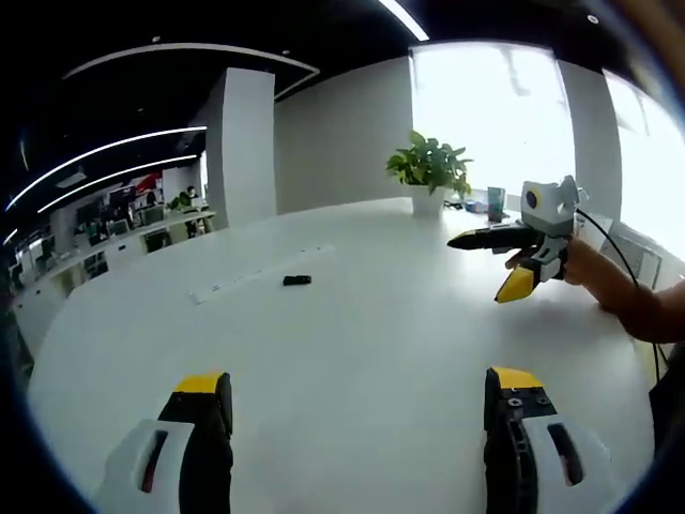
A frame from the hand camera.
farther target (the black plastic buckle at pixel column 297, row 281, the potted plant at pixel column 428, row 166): potted plant
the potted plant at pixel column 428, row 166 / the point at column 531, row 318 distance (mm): 744
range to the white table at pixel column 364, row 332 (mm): 227
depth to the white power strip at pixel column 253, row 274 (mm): 373
